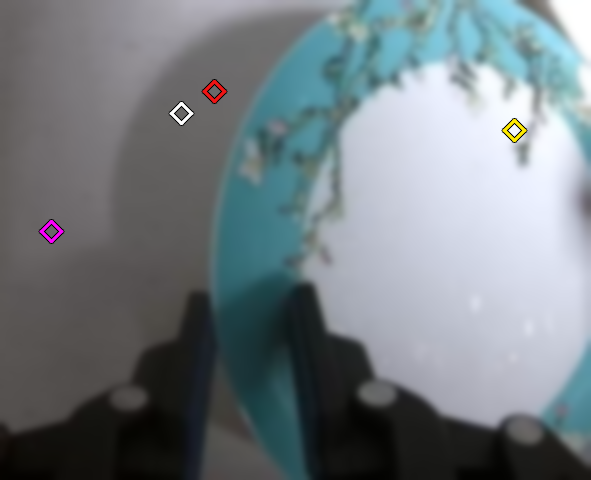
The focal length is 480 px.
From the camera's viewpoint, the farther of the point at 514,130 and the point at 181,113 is the point at 181,113.
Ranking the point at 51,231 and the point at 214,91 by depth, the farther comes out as the point at 214,91.
